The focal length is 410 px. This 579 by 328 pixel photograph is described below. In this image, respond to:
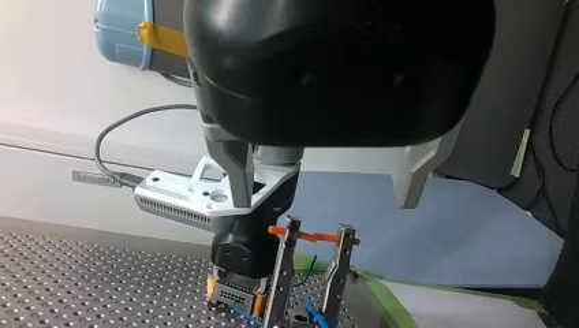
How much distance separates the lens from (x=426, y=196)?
1.054 meters

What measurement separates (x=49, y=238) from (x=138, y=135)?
2.486 feet

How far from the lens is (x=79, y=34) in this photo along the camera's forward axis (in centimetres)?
115.5

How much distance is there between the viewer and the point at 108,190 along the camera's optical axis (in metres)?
1.039

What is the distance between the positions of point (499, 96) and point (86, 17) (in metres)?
1.148

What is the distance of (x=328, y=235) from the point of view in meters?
0.180

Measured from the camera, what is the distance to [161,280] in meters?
0.489

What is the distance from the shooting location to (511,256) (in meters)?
0.824

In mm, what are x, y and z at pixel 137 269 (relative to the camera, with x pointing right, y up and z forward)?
(-189, -112, 500)

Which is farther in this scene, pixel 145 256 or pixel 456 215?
pixel 456 215

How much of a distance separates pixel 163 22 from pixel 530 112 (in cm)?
102.1

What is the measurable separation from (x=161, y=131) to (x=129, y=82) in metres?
0.166

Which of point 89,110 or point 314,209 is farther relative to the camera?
point 89,110

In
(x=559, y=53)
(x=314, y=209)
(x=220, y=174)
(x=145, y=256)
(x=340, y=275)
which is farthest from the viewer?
(x=559, y=53)

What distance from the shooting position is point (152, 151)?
4.078 feet

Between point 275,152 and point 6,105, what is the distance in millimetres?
1148

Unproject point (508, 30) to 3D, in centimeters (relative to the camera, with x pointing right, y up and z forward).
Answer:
(57.2, 39.0, 111.0)

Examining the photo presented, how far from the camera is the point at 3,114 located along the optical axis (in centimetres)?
117.8

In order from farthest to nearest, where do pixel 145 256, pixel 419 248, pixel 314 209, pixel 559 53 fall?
pixel 559 53, pixel 314 209, pixel 419 248, pixel 145 256

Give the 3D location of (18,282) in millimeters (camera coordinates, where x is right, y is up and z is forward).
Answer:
(-277, -106, 417)

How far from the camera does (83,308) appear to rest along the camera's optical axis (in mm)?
392

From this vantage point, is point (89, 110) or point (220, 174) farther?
point (89, 110)

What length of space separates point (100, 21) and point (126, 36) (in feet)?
0.072
